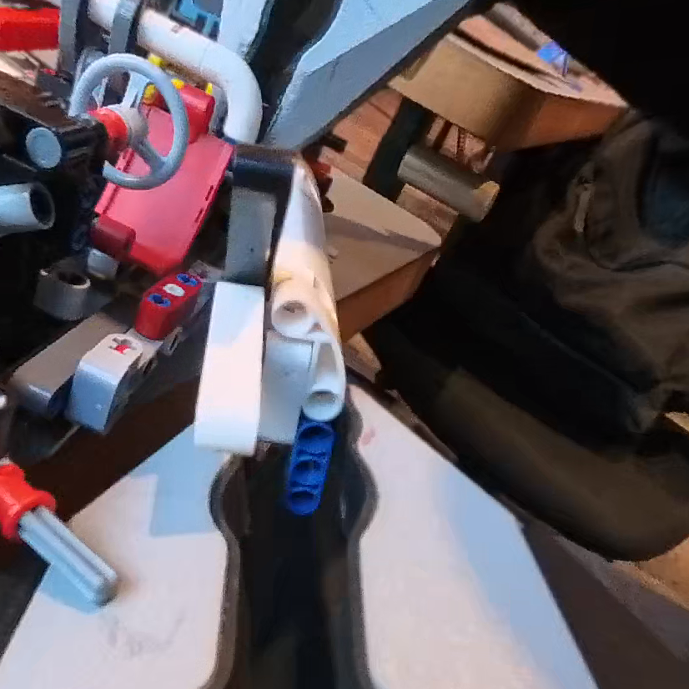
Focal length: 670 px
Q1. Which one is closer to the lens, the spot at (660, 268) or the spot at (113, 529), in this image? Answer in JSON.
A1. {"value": "spot at (113, 529)"}

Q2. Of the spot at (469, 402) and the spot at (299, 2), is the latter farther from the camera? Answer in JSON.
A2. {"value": false}

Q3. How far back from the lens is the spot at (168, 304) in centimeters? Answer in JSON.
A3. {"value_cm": 14.2}

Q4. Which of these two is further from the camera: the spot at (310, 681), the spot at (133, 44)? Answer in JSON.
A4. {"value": "spot at (310, 681)"}

